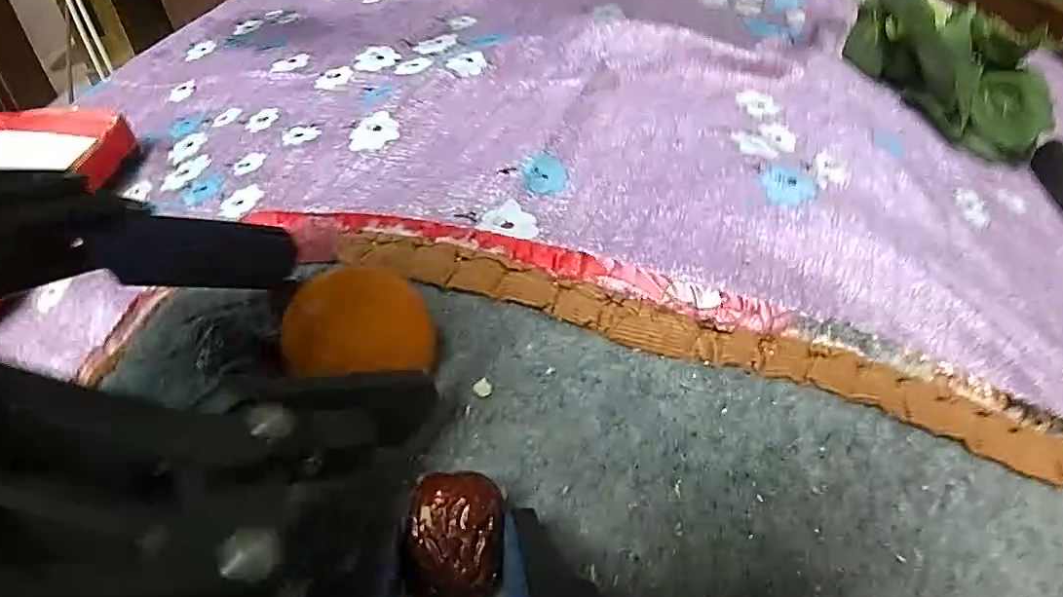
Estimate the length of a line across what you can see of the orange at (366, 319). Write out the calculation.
True size ≈ 3.6 cm
Endpoints: (282, 323), (430, 316)
Apparent size = sqrt((430 - 282)^2 + (323 - 316)^2) = 148 px
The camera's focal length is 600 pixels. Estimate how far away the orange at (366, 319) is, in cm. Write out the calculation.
Distance = focal length * true size / apparent size = 600 * 3.6 / 148 = 14.6 cm
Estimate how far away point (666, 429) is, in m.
0.134
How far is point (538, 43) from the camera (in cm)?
27.4
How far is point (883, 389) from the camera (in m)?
0.122
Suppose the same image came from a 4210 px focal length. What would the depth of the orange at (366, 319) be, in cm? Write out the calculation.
Distance = focal length * true size / apparent size = 4210 * 3.6 / 148 = 102.4 cm
